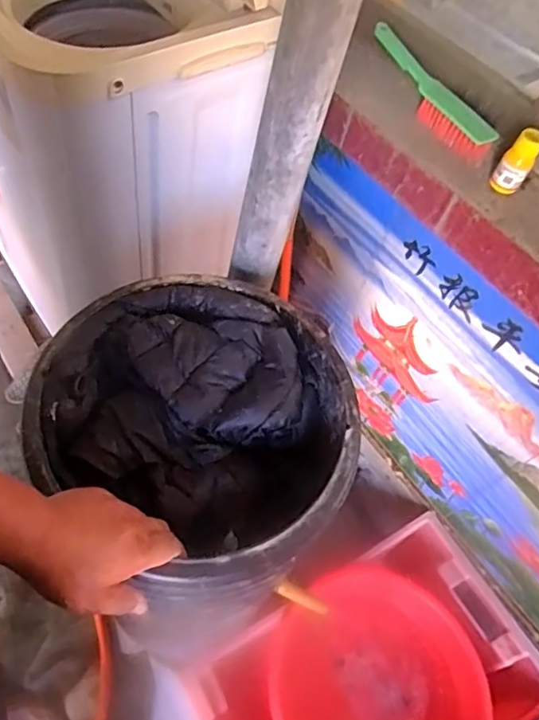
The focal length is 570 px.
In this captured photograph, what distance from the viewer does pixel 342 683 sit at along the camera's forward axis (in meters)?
1.076

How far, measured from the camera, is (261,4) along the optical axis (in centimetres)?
62.3

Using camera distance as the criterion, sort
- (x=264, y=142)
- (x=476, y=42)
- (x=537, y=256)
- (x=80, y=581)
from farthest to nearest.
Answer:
(x=476, y=42) → (x=537, y=256) → (x=264, y=142) → (x=80, y=581)

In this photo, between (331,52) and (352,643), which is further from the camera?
(352,643)

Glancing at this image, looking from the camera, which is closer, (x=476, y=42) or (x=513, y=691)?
(x=513, y=691)

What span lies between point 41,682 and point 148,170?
963mm

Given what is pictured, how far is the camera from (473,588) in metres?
1.113

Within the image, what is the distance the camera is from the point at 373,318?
1.048 meters

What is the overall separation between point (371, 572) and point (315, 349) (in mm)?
640

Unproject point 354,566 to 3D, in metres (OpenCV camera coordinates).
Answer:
(0.154, 0.382, 1.091)

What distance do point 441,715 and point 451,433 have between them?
1.587 feet

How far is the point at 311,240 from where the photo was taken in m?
1.091

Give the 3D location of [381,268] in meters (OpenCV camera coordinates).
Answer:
(0.186, -0.156, 0.973)

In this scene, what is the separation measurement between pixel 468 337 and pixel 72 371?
2.005 feet

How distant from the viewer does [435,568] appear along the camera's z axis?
114.1 cm

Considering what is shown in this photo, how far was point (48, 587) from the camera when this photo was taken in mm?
413

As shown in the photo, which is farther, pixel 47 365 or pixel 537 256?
pixel 537 256

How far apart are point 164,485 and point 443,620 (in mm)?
738

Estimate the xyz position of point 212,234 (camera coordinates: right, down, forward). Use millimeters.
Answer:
(-92, -199, 882)

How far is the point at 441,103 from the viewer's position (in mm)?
764

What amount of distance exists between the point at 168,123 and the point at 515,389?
2.024 ft

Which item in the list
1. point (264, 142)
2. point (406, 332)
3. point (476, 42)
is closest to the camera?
point (264, 142)

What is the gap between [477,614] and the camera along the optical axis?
3.670ft
